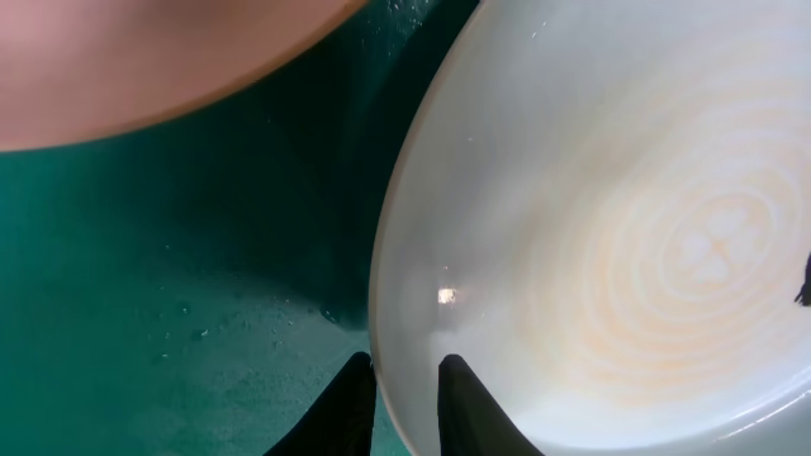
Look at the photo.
> Gripper-to-white plate at pixel (598, 200) alignment offset, please. Report lengths in centimetres. Number only. Use signs: + is right and up.
(4.8, 3.4)
> From where this photo was taken, how far away is the white plate at pixel (598, 200)? Report lengths in centimetres. Number only.
10.1
